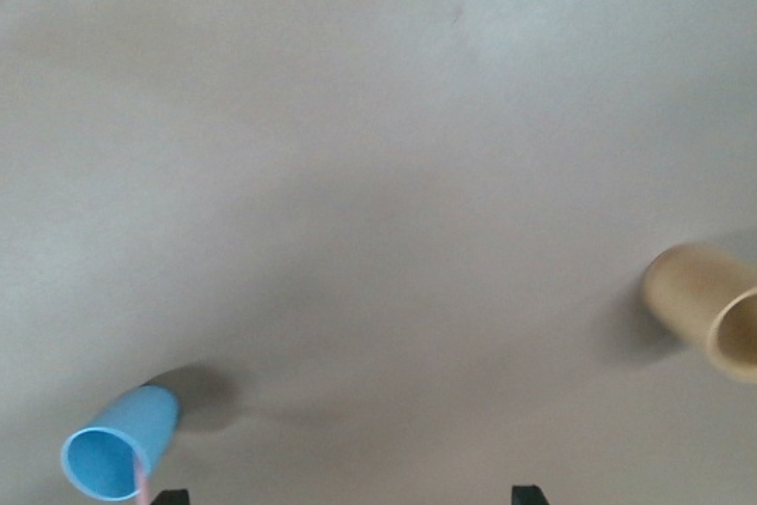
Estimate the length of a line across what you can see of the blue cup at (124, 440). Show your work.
Physical size ≈ 7.1 cm
Edges: (102, 412), (150, 473)
Size in pixels = sqrt((150 - 102)^2 + (473 - 412)^2) = 78 px
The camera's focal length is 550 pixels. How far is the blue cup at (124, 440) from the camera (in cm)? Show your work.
Distance = focal length * physical size / size in pixels = 550 * 7.1 / 78 = 50.1 cm
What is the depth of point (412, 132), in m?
0.484
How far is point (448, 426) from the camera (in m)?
0.584
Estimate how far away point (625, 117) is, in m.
0.474
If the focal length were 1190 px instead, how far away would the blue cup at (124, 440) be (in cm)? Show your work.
Distance = focal length * physical size / size in pixels = 1190 * 7.1 / 78 = 108.3 cm
